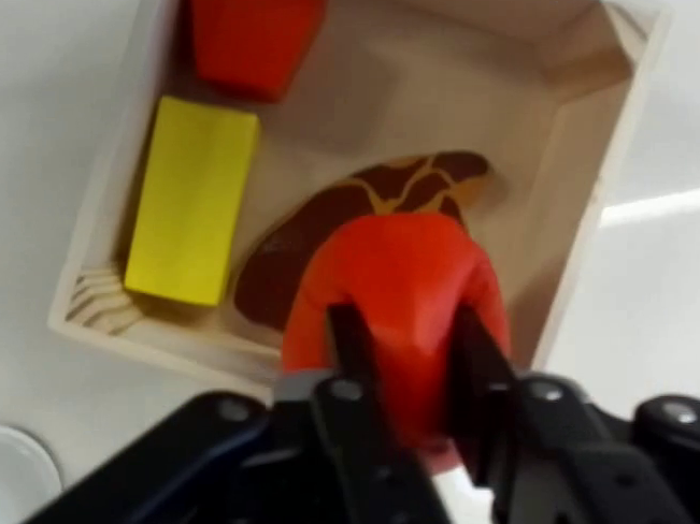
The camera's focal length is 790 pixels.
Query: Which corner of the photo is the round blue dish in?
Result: The round dish is white, not blue; it's at the bottom left.
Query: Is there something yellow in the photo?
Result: Yes, there is.
Query: Let me know the depth of the spot at <287, 297>. [centimetres] Round it. Just the number.
Result: 26
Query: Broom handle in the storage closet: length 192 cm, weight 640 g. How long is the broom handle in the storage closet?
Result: 192 cm
Query: Give the depth of the yellow block seen at <194, 199> relative to the camera. [centimetres] Round it. Just the number.
Result: 23
Query: how much deeper in the frame is the box seen at <442, 85> than the spot seen at <404, 258>
[centimetres] Round it. Just the number.
Result: 10
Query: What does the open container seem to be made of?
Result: It seems to be made of light-coloured wood.
